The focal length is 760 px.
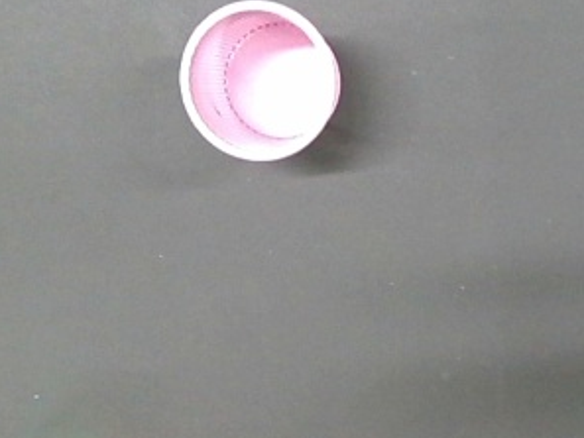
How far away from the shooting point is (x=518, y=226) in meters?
0.544

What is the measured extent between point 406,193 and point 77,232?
9.66 inches

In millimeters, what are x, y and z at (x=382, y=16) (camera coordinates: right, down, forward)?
(63, -137, 534)

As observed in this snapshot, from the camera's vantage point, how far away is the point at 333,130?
55.1cm

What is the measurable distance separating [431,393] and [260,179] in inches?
8.20

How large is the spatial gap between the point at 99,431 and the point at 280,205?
0.778 feet

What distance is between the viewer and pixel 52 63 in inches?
22.42

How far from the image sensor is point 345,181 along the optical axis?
55.6 cm

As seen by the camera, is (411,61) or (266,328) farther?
(266,328)

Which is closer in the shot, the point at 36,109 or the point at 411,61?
the point at 411,61

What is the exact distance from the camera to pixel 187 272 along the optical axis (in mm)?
583

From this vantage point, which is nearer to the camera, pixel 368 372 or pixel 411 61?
pixel 411 61

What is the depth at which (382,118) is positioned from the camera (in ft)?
1.787

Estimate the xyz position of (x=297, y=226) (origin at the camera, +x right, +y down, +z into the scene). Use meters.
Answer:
(0.005, 0.006, 0.566)

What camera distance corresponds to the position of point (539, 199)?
539 millimetres

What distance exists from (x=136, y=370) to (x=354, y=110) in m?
0.261

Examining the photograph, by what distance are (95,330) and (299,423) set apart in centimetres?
17.3

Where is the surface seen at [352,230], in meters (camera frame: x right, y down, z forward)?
(0.046, 0.009, 0.561)

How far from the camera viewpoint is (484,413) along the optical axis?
571mm

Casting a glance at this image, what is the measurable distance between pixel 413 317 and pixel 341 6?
227 millimetres

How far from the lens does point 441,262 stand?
0.556 meters
